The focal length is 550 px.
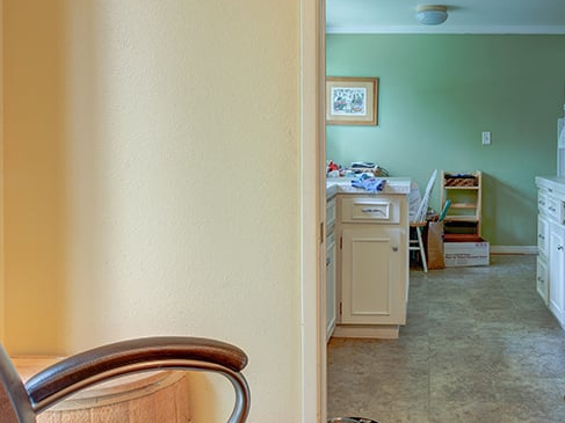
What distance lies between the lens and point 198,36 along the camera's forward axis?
5.31ft

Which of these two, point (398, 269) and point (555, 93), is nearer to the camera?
point (398, 269)

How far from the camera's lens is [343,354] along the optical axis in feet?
10.4

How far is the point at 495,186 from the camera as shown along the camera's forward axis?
5574mm

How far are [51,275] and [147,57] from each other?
27.1 inches

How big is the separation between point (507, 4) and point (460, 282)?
2.49 m

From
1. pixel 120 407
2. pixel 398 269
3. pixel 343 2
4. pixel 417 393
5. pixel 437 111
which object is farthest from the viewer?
pixel 437 111

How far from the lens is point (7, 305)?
5.96 feet

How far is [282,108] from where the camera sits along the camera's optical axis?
5.17ft

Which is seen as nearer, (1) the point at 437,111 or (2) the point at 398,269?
(2) the point at 398,269

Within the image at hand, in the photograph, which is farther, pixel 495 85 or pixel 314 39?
pixel 495 85

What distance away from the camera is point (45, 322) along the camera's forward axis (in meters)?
1.79

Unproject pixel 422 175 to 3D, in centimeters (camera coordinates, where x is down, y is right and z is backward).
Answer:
(-39, 155, -575)

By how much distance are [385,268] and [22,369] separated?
2076 mm

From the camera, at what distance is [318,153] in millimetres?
1583

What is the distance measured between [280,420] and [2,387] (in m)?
0.82

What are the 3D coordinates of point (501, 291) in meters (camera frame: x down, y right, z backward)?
(0.66, 1.82, -4.29)

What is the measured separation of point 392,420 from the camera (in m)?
2.37

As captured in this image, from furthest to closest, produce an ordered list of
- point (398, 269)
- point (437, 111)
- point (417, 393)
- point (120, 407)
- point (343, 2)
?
point (437, 111)
point (343, 2)
point (398, 269)
point (417, 393)
point (120, 407)

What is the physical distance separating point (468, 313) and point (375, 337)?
0.85 m

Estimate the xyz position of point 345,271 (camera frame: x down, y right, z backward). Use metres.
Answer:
(0.36, 0.41, -3.35)

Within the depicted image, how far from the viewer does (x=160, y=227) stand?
1.69 m

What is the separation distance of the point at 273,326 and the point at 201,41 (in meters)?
0.83
